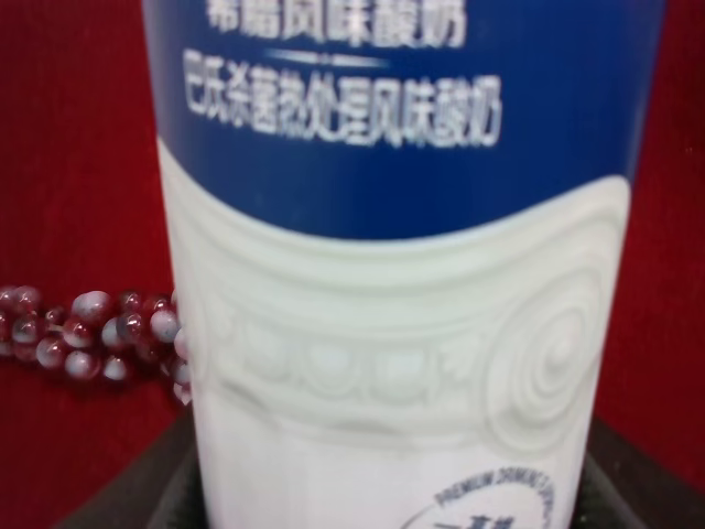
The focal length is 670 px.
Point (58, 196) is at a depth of 44 cm.
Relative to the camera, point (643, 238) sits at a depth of 36 cm.
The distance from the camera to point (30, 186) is 44 cm.
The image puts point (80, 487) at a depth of 39 cm.
